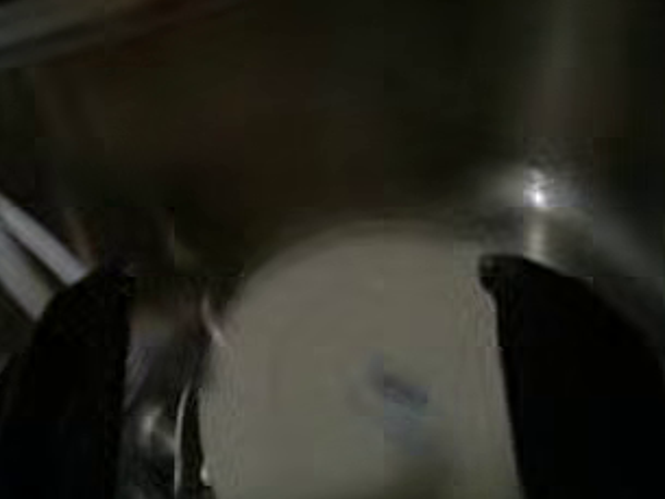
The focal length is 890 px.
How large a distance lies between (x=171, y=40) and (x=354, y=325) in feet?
0.54

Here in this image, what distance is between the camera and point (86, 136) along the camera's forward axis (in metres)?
0.37

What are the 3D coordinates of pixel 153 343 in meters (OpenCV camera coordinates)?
(-0.090, 0.047, 0.443)

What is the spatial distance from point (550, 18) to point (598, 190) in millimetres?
99

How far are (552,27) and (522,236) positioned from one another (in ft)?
0.38

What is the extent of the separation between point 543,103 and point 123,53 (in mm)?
228

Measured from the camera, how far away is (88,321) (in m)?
0.10

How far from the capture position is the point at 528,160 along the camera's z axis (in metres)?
0.50

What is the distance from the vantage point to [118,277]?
10.6 cm

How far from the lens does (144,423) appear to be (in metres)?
0.42

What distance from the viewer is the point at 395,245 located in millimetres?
467

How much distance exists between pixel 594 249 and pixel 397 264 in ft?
0.36

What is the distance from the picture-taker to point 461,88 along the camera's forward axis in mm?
464

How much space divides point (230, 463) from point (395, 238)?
0.484ft

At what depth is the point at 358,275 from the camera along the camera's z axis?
17.88 inches

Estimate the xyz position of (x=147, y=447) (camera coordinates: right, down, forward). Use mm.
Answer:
(-87, 92, 417)

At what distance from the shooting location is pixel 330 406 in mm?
412

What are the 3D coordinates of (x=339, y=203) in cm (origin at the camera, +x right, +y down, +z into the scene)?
(0.3, -2.6, 48.2)
